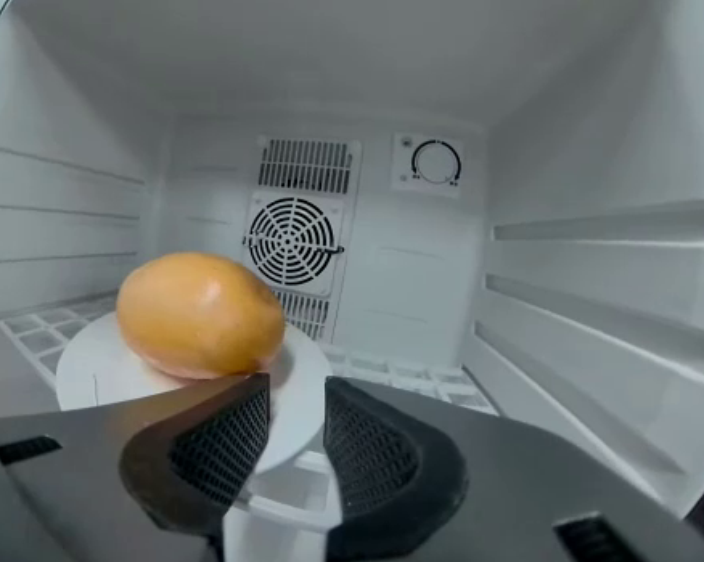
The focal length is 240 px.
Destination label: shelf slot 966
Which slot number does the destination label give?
Slot 966
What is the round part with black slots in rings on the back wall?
It is a fan grille.
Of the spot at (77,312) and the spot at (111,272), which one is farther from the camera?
the spot at (111,272)
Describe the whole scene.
The view looks into a nearly empty white compartment, like the inside of a fridge, with ridged side walls and a vented panel and a dial on the back wall. A rounded orange-yellow item, which looks like a fruit, rests on a white plate on a grid shelf at the left. Two dark gripper fingers with textured pads reach in from the bottom.
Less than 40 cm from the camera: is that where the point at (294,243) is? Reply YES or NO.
YES
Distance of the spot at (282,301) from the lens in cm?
22.4 cm
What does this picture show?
A gripper reaches into a white fridge-like compartment where a smooth orange-yellow item sits on a white plate.
